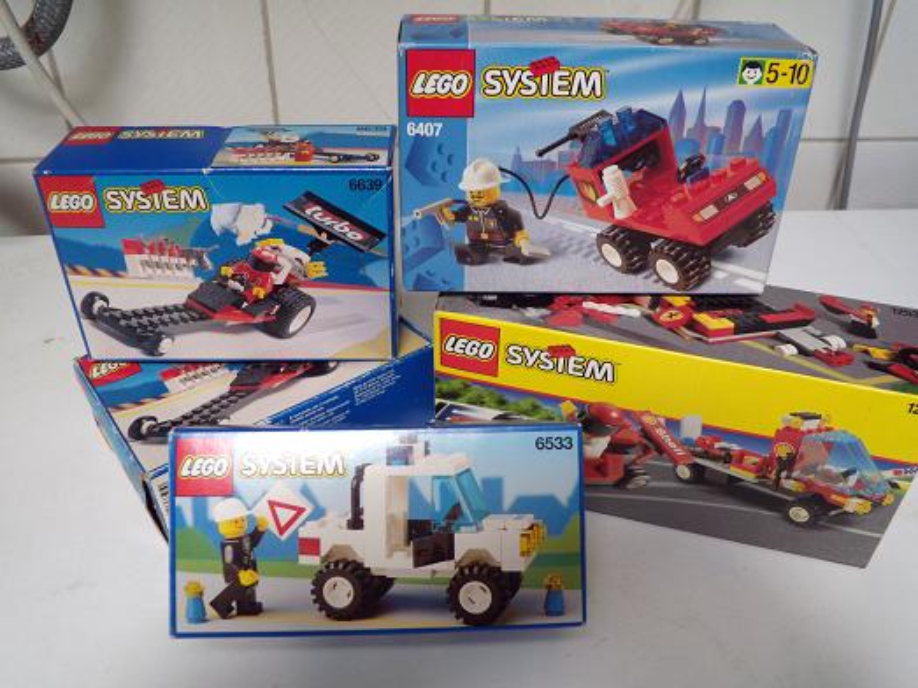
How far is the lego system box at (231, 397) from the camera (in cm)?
37.3
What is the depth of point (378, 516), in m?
0.263
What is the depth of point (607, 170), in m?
0.285
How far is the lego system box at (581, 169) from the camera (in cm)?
30.8
